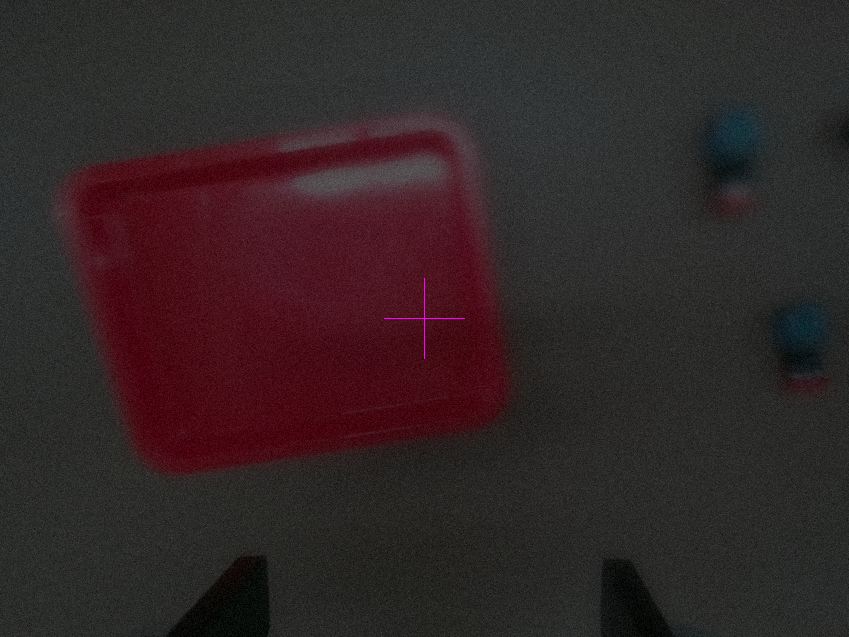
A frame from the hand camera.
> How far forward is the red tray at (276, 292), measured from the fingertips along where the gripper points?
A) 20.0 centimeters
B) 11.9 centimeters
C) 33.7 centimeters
C)
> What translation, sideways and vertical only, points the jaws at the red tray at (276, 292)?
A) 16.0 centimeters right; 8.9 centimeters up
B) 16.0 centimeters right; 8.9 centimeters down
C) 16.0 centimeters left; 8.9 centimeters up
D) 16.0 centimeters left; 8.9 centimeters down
C)
